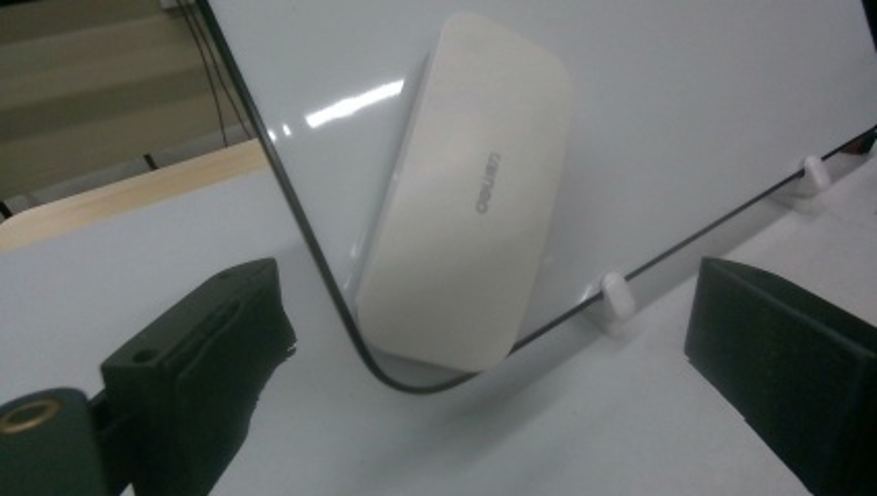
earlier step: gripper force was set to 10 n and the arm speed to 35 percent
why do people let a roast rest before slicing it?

so it keeps its juices

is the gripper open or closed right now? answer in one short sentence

the gripper is open.

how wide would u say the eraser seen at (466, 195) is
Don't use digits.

six centimetres

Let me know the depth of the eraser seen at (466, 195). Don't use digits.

sixteen centimetres

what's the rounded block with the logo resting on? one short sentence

it's resting on a shiny, pale panel with a dark edge.

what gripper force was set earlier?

10 n

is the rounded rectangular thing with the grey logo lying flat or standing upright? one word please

flat

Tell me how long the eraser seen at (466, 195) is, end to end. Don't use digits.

thirteen centimetres

